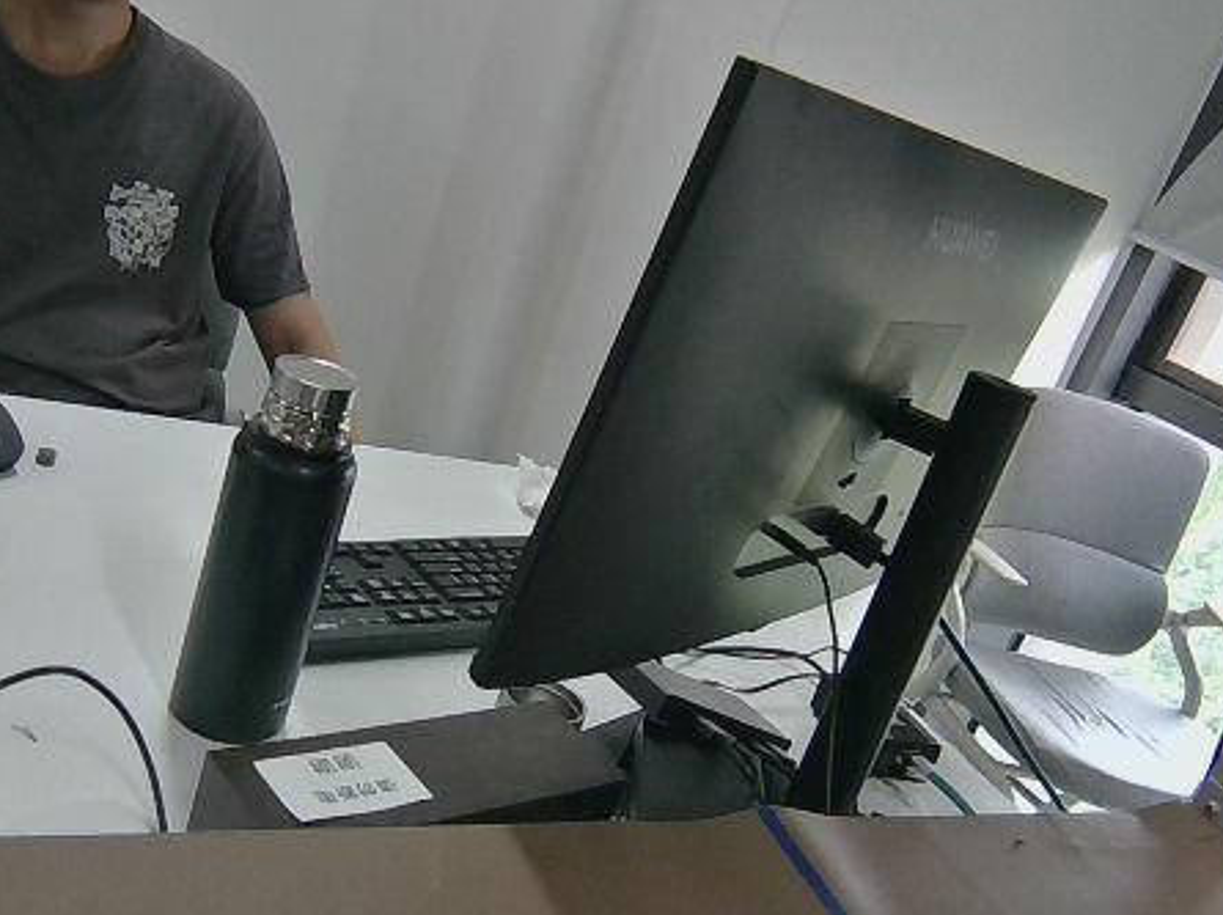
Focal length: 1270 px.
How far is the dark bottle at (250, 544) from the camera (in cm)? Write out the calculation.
Physical size ≈ 6.4 cm
Edge pixels: (211, 533), (322, 565)
Apparent size = √((322 − 211)² + (565 − 533)²) = 116 px
Depth = focal length × physical size / apparent size = 1270 × 6.4 / 116 = 70.1 cm
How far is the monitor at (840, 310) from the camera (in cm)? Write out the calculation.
Physical size ≈ 31.3 cm
Edge pixels: (695, 645), (921, 126)
Apparent size = √((921 − 695)² + (645 − 126)²) = 566 px
Depth = focal length × physical size / apparent size = 1270 × 31.3 / 566 = 70.2 cm
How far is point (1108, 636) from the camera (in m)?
2.198
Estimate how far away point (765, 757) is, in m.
0.863
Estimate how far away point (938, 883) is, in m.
0.662
